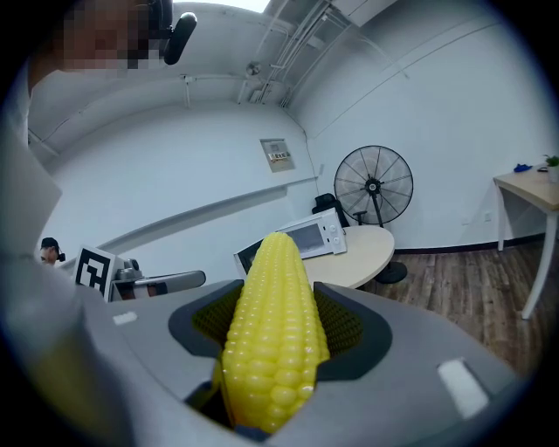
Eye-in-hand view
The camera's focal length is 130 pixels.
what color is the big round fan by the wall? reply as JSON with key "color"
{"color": "black"}
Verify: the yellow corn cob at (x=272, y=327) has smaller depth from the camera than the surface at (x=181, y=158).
yes
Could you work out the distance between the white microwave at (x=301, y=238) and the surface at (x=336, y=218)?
11.3 inches
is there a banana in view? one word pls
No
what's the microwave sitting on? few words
a light wood-topped table
